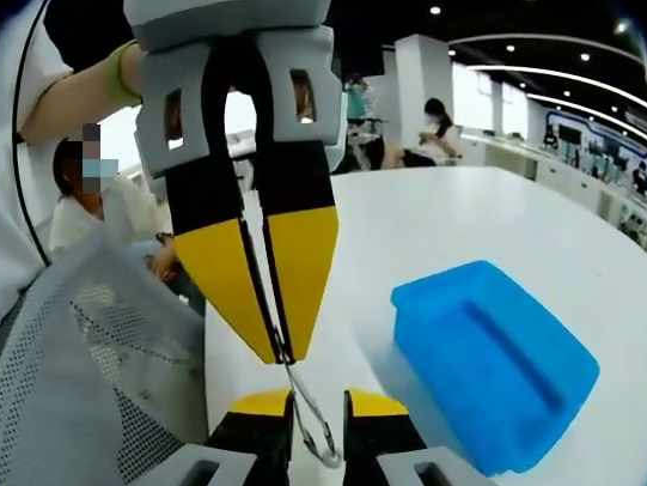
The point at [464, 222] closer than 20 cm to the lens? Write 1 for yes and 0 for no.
0
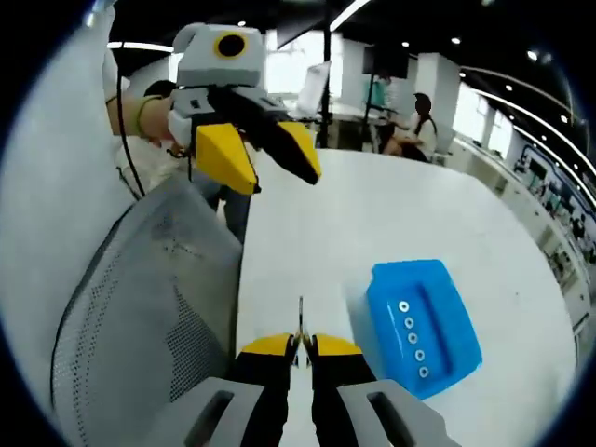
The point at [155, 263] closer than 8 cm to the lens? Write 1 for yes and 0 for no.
0
